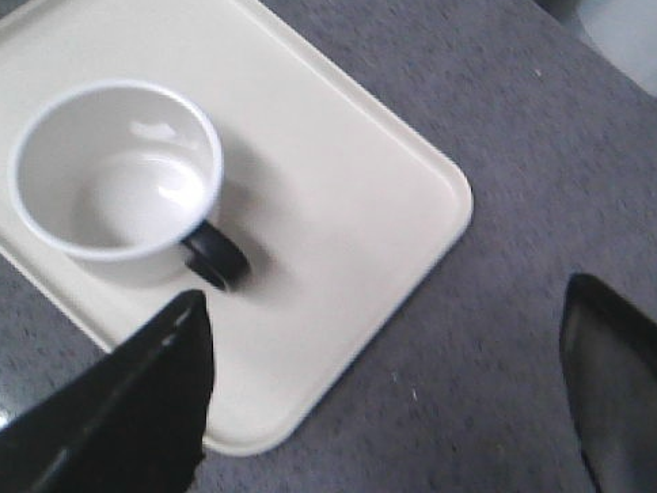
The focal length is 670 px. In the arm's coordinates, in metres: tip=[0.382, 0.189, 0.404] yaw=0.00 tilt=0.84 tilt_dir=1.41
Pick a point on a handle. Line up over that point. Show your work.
Handle: pixel (216, 261)
Spot straight below the gripper: (308, 440)
Error right in the image ≈ -0.052 m
Error up in the image ≈ 0.076 m
Image right, in the arm's axes = (cos(yaw), sin(yaw)) = (cos(0.00), sin(0.00)) = (1.000, 0.000)
Image up, in the arm's axes = (-sin(yaw), cos(yaw)) = (0.000, 1.000)
Move = error right × image right + error up × image up = -0.052 × (1.000, 0.000) + 0.076 × (0.000, 1.000) = (-0.052, 0.076) m
New position = tip + move = (0.382, 0.189) + (-0.052, 0.076) = (0.330, 0.265) m
Distance to move = √((-0.052)² + 0.076²) = 0.092 m
Lined up before the move (within 0.02 m)? 0.092 ≥ 0.02, so no
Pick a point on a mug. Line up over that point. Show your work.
Mug: pixel (117, 167)
Spot straight below the gripper: (308, 440)
Error right in the image ≈ -0.120 m
Error up in the image ≈ 0.149 m
Image right, in the arm's axes = (cos(yaw), sin(yaw)) = (cos(0.00), sin(0.00)) = (1.000, 0.000)
Image up, in the arm's axes = (-sin(yaw), cos(yaw)) = (0.000, 1.000)
Move = error right × image right + error up × image up = -0.120 × (1.000, 0.000) + 0.149 × (0.000, 1.000) = (-0.120, 0.149) m
New position = tip + move = (0.382, 0.189) + (-0.120, 0.149) = (0.262, 0.338) m
Distance to move = √((-0.120)² + 0.149²) = 0.191 m
Lined up before the move (within 0.02 m)? 0.191 ≥ 0.02, so no
